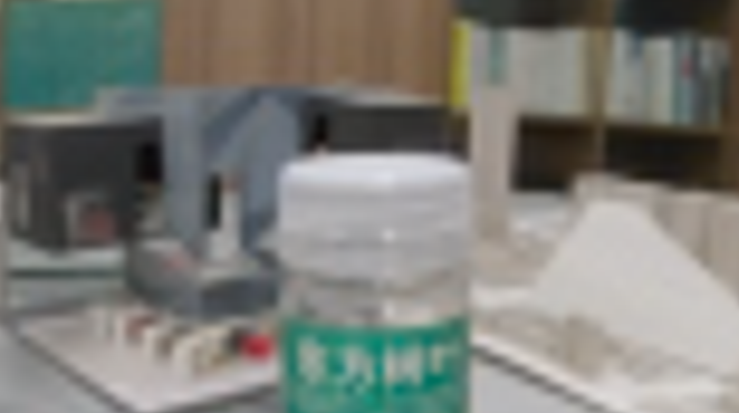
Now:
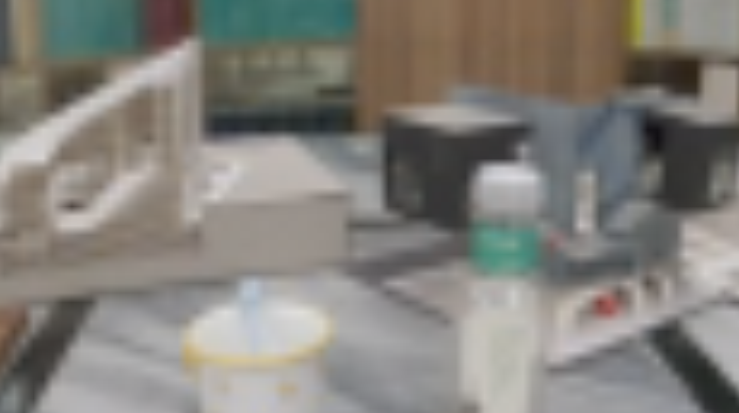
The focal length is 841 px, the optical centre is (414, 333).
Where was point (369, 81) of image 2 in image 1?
hidden
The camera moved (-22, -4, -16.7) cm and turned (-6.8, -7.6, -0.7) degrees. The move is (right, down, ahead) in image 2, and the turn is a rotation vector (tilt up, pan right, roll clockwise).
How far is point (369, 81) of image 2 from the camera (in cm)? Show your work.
In image 1: hidden, so can't triangulate
Depth by eye ≈ 224.2 cm
